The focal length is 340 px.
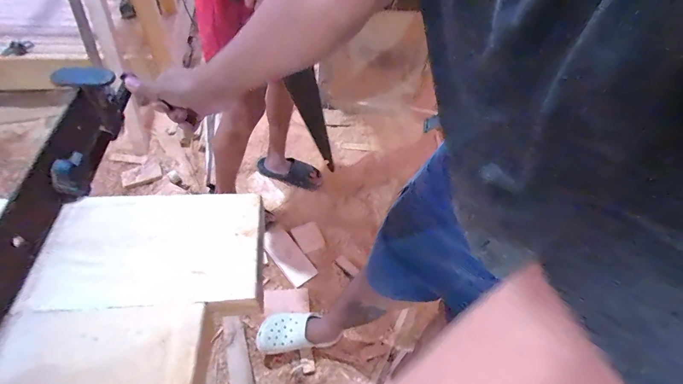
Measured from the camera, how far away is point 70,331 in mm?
275

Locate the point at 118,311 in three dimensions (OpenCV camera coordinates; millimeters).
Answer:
(-193, 103, 290)

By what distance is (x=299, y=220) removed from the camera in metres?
1.331

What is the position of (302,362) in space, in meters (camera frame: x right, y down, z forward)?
(-0.120, 0.523, 1.030)

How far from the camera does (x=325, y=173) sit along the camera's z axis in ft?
4.735

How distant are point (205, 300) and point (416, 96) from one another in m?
1.341

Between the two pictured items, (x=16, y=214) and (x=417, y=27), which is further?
(x=417, y=27)

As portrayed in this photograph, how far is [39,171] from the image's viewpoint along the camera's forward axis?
315 millimetres

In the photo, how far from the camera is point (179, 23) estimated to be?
5.363 ft

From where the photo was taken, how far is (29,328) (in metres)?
0.271

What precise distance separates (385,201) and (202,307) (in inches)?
45.80

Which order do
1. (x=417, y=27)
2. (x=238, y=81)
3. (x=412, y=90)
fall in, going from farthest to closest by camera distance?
1. (x=412, y=90)
2. (x=417, y=27)
3. (x=238, y=81)

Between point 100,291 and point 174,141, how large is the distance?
53.45 inches

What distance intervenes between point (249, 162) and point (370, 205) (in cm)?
53.4

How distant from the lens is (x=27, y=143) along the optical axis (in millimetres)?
1441

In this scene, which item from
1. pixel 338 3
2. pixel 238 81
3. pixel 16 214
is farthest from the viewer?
pixel 238 81

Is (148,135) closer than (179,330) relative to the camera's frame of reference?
No

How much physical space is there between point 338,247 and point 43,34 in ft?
5.684

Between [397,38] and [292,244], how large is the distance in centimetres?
92.1

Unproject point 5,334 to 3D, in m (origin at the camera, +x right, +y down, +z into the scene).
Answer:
(-0.266, 0.113, 0.266)

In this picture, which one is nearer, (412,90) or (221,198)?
(221,198)

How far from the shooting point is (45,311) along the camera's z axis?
28.1 centimetres

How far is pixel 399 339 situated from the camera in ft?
3.595
